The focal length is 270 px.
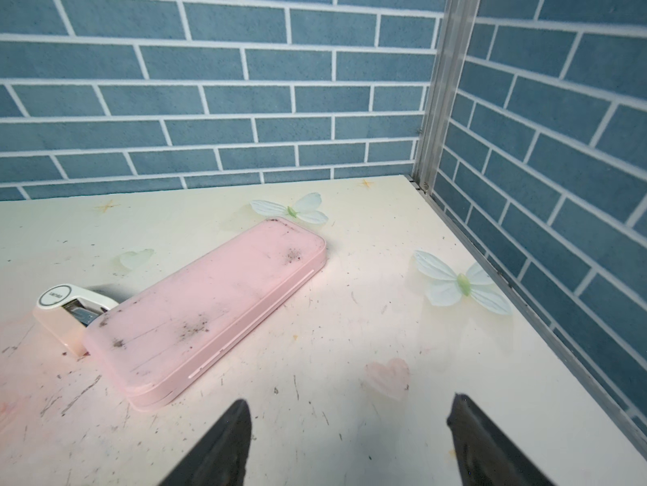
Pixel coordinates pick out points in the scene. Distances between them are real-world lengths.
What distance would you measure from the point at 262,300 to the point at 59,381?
0.515 ft

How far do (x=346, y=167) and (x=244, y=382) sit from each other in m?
0.384

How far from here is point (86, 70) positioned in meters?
0.378

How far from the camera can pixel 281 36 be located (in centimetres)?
38.3

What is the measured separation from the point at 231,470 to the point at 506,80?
1.421 feet

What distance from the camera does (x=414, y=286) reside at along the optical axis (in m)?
0.286

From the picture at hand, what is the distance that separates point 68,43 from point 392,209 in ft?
1.448

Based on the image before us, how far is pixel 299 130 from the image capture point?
45.5cm

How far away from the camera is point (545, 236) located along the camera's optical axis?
0.289 m

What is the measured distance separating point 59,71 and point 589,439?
640 millimetres

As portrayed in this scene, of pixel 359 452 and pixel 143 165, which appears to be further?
pixel 143 165

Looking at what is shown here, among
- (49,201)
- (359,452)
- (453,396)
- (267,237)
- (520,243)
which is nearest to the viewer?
(359,452)

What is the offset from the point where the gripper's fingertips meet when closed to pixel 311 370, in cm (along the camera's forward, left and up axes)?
(12.7, 1.6, -4.3)

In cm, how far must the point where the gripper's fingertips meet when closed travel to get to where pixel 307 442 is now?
11.6

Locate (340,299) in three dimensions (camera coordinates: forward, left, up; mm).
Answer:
(275, -19, -54)

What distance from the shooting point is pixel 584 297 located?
0.822 feet

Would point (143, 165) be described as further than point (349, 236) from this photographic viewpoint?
Yes

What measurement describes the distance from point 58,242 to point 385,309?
38.6cm

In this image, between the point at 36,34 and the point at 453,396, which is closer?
the point at 453,396

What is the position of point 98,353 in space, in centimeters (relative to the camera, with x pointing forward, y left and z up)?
(20.4, 15.7, -7.3)

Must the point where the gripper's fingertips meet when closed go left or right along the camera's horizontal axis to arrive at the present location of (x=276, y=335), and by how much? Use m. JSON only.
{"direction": "left", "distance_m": 0.047}

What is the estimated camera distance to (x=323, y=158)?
48.9 cm

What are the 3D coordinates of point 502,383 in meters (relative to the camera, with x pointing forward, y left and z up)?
(0.206, -0.146, -0.107)

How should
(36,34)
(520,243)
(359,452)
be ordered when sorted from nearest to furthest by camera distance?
(359,452) < (520,243) < (36,34)

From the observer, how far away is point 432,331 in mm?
244

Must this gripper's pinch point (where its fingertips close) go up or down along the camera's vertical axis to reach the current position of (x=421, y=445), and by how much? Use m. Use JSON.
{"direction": "down", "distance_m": 0.075}

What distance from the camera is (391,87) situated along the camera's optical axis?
0.439 meters
